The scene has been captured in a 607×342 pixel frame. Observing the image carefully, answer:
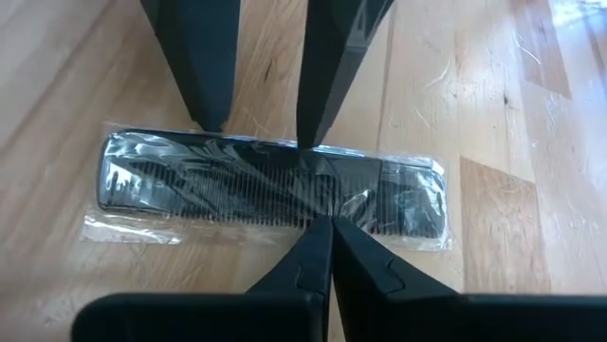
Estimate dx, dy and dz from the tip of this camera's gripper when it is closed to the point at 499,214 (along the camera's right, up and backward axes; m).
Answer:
(0.061, 0.004, -0.003)

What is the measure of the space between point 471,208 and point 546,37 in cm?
11.5

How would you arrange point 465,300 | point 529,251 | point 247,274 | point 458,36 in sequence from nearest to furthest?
point 465,300
point 247,274
point 529,251
point 458,36

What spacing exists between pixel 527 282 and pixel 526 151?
2.09 inches

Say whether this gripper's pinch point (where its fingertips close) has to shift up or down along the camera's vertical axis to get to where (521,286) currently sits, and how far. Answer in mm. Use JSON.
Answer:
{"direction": "down", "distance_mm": 20}

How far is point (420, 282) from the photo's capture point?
6.2 centimetres

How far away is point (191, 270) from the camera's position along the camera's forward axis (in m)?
0.083

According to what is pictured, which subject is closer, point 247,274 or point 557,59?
point 247,274

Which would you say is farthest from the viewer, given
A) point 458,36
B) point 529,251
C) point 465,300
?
point 458,36

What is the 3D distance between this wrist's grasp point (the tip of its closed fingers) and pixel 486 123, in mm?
77

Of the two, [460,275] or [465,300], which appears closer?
[465,300]

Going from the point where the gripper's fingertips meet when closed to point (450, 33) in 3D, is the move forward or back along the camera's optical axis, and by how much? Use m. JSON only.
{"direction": "forward", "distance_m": 0.027}

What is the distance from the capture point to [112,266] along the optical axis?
7.7cm

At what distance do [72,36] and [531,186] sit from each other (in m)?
0.167

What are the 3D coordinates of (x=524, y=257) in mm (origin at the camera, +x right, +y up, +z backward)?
(78, -30, -109)

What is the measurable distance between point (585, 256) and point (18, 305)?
179 millimetres

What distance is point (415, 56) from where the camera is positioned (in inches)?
4.95

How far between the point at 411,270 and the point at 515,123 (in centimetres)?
10.0

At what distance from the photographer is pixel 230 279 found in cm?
8.6

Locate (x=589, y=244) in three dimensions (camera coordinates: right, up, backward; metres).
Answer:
(0.112, -0.028, -0.120)

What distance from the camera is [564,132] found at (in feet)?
0.449

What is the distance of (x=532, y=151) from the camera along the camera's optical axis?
127 mm

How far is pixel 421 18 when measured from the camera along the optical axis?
5.28 inches

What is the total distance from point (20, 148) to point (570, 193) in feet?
0.620

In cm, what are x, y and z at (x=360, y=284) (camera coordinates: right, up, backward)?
(1.3, -2.5, -6.9)

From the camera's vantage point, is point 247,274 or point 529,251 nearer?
point 247,274

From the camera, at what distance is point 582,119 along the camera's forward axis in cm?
14.3
